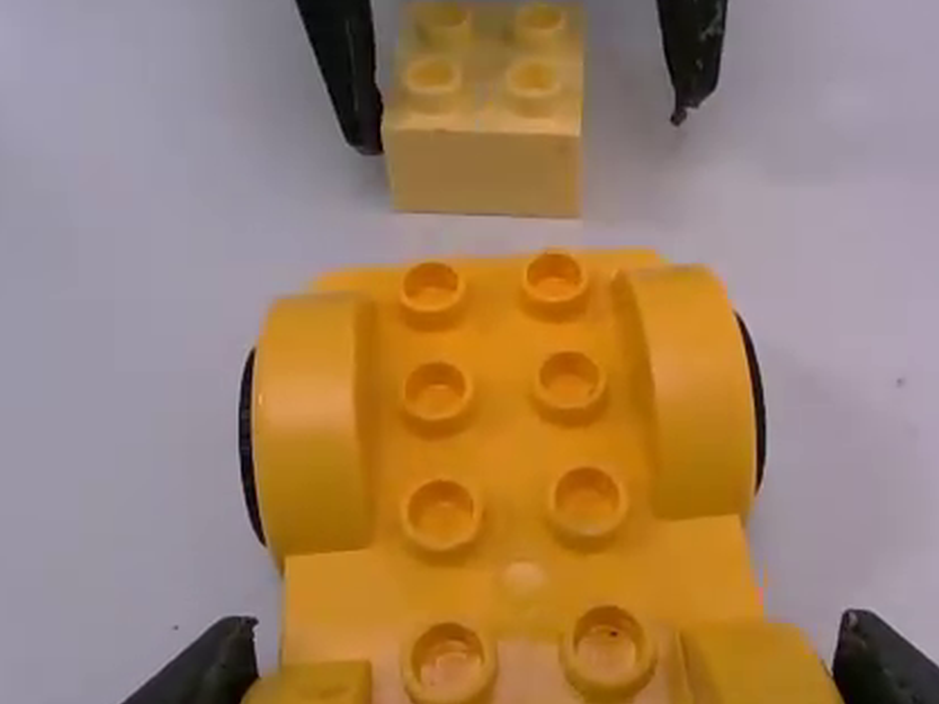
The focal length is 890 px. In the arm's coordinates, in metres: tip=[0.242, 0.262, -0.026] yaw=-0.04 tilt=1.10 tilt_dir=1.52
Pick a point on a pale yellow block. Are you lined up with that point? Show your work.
Pale yellow block: pixel (483, 163)
Going straight down, the gripper lands at: (556, 668)
Offset right in the image: about -0.011 m
Offset up in the image: about 0.084 m
Image right, in the arm's axes = (cos(yaw), sin(yaw)) = (cos(-0.04), sin(-0.04)) = (0.999, -0.040)
Image up, in the arm's axes = (-sin(yaw), cos(yaw)) = (0.040, 0.999)
Move = offset right * image right + offset up * image up = -0.011 * (0.999, -0.040) + 0.084 * (0.040, 0.999) = (-0.008, 0.084) m
Goal = tip + move = (0.242, 0.262) + (-0.008, 0.084) = (0.234, 0.346) m
Length of the move = sqrt((-0.008)^2 + 0.084^2) = 0.084 m
Lined up (within 0.02 m)? 0.084 >= 0.02, so no
